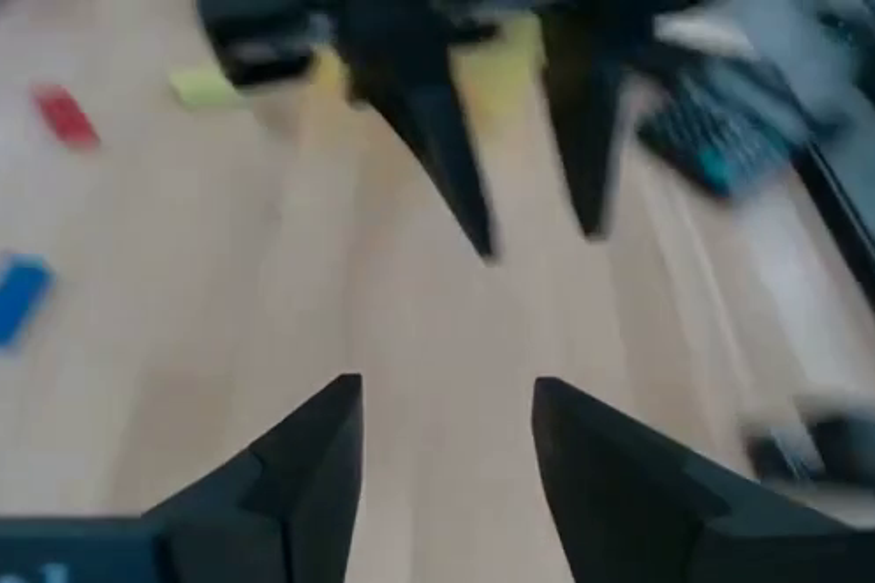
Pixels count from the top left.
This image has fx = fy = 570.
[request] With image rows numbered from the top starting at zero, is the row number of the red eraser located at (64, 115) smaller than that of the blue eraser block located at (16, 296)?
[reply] yes
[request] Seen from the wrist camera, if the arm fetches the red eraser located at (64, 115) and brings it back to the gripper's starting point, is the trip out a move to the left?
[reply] yes
